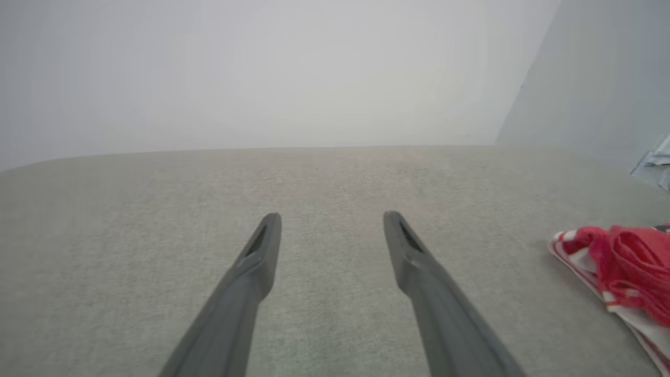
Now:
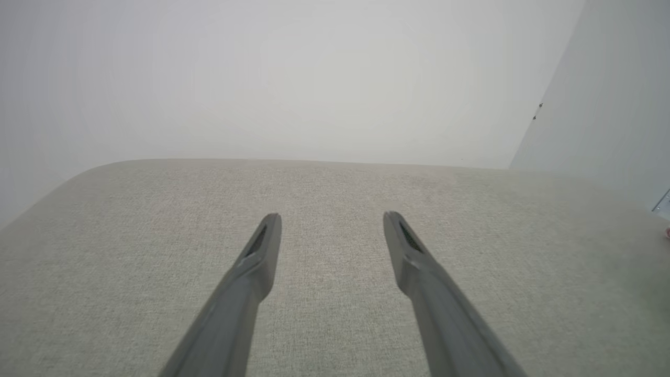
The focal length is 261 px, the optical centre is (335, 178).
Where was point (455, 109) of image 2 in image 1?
[439, 80]
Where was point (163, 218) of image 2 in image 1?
[52, 250]
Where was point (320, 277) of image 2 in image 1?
[282, 335]
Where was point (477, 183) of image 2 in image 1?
[473, 165]
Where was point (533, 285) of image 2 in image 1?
[566, 304]
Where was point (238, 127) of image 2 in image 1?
[181, 109]
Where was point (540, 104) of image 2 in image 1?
[527, 72]
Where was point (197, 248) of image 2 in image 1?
[94, 300]
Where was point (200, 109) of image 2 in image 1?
[128, 89]
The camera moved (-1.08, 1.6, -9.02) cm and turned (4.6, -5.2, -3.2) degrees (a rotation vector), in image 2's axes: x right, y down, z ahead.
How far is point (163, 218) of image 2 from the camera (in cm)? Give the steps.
Match in image 1: (52, 250)
Lens distortion: too large to triangulate
Depth ~ 30.6 cm
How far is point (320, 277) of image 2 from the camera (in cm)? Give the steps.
Match in image 1: (282, 335)
Lens distortion: small
Without the rotation = (282, 335) rotated by (-4.6, 5.2, 3.2) degrees = (295, 359)
Disparity in y = 359 - 277 = 82 px
Pixels from centre = 359 - 178 = 181 px
Depth = (focal length * move down - pixels from centre * move ahead) / disparity = (261 * 1.6 - 181 * (-9.02)) / 82 = (417.6 - (-1632.62)) / 82 = 2050.22 / 82 = 25.0 cm
